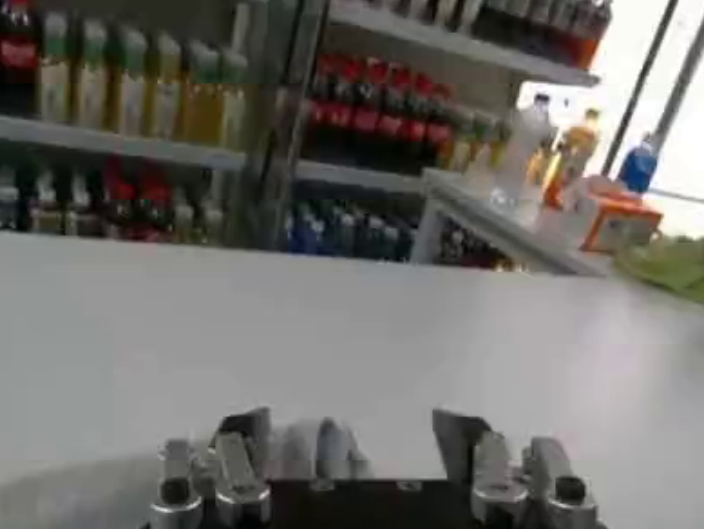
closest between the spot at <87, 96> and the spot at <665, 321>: the spot at <665, 321>
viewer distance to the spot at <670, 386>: 59.0 cm
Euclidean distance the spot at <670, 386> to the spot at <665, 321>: 21.8 cm
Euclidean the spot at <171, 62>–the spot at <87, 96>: 18.2 cm
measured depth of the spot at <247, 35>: 160.0 cm
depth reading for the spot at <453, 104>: 156.1 cm
